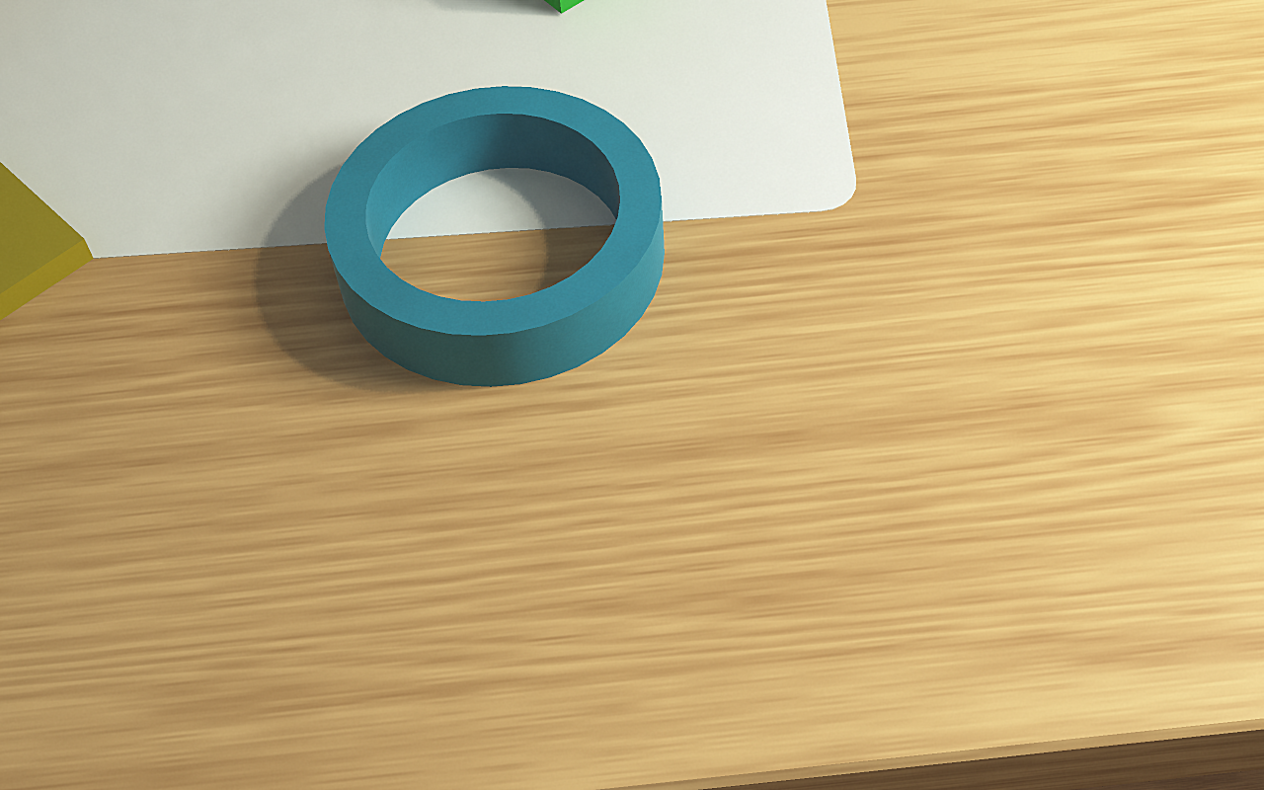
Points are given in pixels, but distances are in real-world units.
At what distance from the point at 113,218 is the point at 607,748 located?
9.64 inches

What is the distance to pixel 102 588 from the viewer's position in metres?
0.447

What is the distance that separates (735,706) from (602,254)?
13.8 centimetres

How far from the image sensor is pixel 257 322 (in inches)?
19.70

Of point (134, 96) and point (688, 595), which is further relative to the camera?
point (134, 96)

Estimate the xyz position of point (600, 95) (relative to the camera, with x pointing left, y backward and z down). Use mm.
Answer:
(10, -551, -100)

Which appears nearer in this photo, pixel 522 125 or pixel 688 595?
pixel 688 595

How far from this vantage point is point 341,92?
0.558 m

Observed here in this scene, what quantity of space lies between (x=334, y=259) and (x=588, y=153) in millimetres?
87

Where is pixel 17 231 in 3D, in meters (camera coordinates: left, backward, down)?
(0.191, -0.514, -0.051)

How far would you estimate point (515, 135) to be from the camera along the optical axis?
1.710 feet

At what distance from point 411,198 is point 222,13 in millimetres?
122

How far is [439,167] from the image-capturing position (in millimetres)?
524

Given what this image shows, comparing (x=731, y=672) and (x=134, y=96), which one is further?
(x=134, y=96)

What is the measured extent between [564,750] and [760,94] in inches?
9.44

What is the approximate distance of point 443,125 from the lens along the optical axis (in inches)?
20.18

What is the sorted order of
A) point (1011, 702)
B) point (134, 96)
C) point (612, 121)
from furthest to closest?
point (134, 96) > point (612, 121) > point (1011, 702)

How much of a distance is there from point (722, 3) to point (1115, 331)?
0.186 m

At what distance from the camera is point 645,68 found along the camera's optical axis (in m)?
0.558

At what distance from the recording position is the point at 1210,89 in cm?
53.9

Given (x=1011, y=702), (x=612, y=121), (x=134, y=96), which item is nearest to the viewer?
(x=1011, y=702)

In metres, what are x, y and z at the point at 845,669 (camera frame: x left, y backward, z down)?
(-0.055, -0.422, 0.070)

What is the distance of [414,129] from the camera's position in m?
0.511
